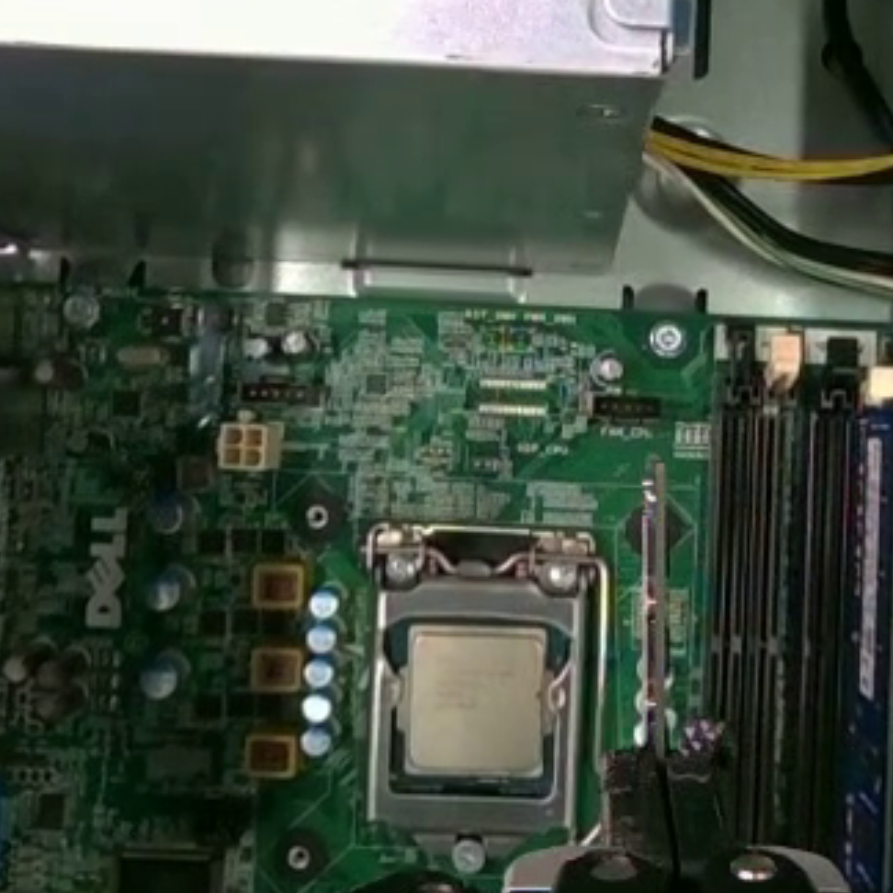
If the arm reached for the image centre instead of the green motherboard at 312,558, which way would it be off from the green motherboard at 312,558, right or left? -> right
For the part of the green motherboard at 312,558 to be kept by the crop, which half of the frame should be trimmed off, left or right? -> right
